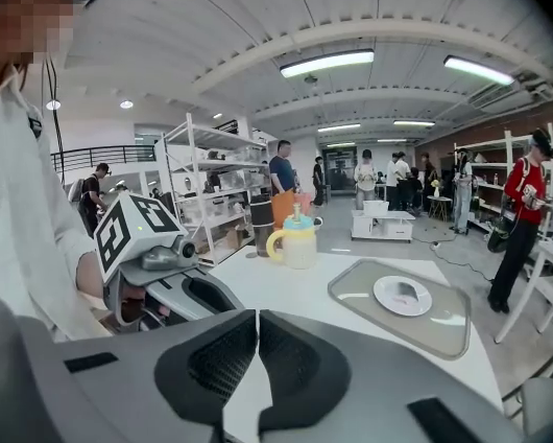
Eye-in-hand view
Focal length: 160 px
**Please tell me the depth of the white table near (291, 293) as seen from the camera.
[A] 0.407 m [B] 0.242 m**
[A]

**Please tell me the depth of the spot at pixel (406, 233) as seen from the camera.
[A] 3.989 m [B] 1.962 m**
[B]

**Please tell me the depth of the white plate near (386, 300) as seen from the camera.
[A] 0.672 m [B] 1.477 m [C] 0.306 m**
[C]

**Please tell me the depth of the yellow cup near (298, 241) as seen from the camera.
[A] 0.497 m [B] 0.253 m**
[A]

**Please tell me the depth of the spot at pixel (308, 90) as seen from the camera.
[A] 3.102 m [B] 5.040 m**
[A]

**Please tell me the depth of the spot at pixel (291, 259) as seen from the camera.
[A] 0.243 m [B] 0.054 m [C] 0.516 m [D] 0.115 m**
[C]

